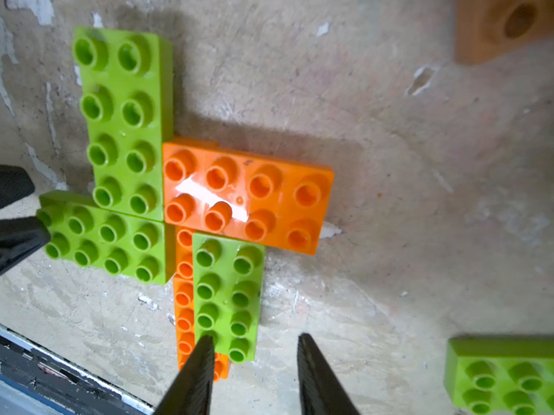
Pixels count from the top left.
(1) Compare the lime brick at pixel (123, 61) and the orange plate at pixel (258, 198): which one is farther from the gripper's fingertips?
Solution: The lime brick
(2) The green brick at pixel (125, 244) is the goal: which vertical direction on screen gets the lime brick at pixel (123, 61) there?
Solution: Down
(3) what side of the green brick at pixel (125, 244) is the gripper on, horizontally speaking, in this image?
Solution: Right
